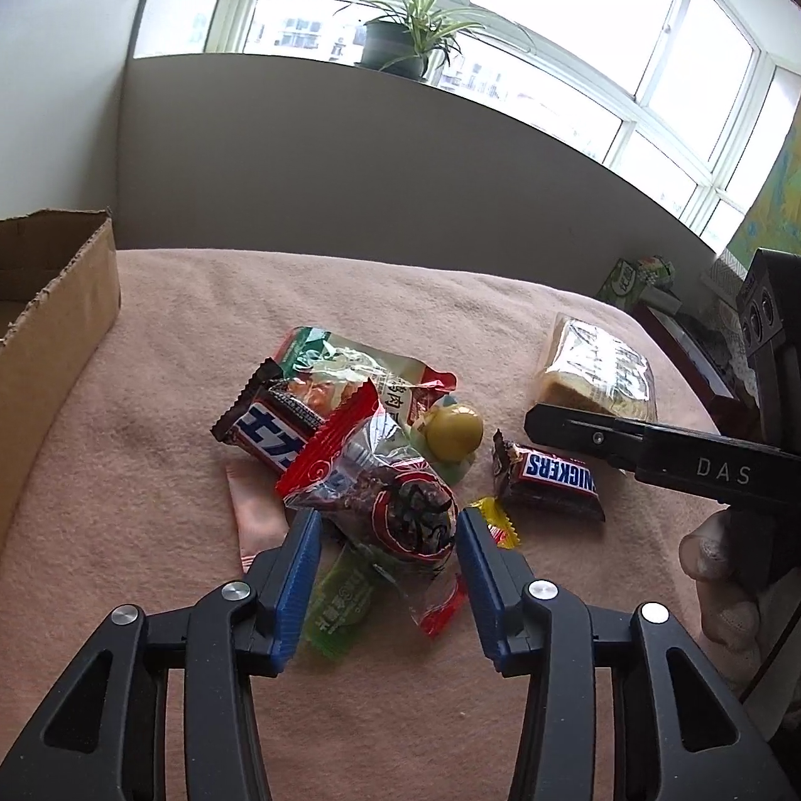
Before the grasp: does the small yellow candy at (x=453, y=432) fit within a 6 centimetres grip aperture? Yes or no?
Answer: yes
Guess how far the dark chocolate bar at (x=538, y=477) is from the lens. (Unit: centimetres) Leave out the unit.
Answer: 17.7
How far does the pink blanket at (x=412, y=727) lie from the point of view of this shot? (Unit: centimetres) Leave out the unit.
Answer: 10.6
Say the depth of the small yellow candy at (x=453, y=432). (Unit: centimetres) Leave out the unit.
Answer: 17.9
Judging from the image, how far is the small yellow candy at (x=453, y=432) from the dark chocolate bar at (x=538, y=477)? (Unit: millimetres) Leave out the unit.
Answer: 48
